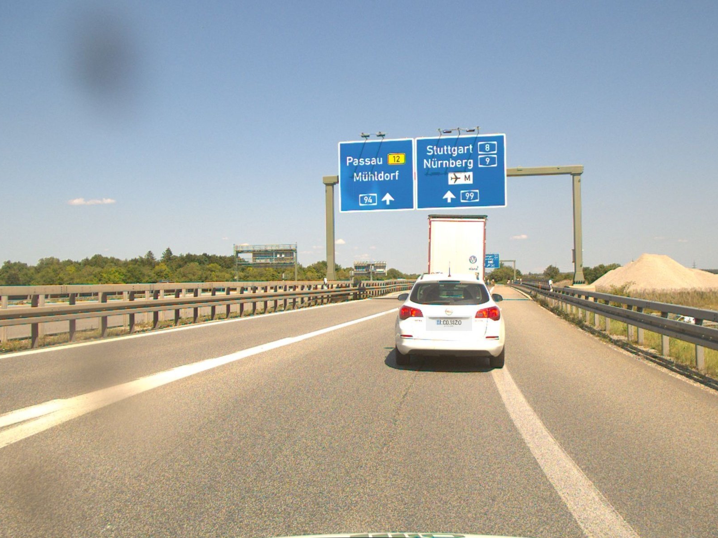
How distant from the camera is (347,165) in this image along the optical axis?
43731 millimetres

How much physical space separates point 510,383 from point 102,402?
17.4 feet

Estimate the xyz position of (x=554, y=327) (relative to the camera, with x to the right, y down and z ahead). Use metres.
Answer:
(5.61, 1.61, 20.74)

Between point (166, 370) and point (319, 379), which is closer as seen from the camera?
point (319, 379)

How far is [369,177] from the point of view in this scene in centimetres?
4348

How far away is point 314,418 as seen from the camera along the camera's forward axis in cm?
753

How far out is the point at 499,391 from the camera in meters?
9.54

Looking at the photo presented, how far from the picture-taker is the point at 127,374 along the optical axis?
34.5 ft

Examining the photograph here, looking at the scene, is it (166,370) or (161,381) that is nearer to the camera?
(161,381)

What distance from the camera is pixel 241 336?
17.3 meters

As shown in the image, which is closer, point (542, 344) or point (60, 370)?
point (60, 370)

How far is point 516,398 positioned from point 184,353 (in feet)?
22.1

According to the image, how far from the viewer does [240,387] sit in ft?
31.0

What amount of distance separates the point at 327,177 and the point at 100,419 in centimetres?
3761

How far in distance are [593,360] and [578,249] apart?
29.7 metres

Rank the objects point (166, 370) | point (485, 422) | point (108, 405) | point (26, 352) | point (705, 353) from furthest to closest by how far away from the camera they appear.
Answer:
point (26, 352) → point (705, 353) → point (166, 370) → point (108, 405) → point (485, 422)

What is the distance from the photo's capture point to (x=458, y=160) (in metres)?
42.5

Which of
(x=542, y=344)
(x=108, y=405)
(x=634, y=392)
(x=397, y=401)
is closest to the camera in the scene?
(x=108, y=405)

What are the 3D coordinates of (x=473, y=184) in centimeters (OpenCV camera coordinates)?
(669, -472, 4233)

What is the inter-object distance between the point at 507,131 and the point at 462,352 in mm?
33410

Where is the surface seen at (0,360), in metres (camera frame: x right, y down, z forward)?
(-6.02, 1.47, 12.26)

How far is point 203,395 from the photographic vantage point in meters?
8.80

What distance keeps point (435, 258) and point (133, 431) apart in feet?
84.9
